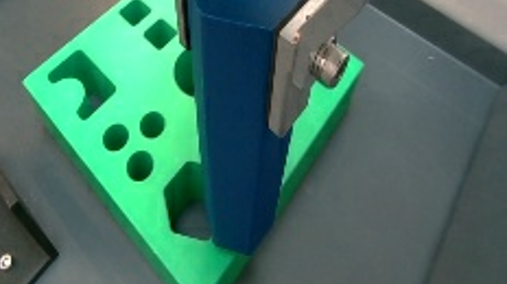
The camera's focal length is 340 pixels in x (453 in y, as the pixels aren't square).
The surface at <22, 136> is 0.0 cm above the table.
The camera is 28.6 cm above the table.
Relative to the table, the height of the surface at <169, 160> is 5.0 cm.
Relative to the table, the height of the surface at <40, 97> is 4.9 cm.
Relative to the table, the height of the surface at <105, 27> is 4.9 cm.
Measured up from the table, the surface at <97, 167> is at 5.0 cm.
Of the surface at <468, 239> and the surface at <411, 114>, the surface at <411, 114> is lower.
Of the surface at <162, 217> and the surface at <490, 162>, the surface at <162, 217> is higher.
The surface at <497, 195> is 3.3 cm above the table.
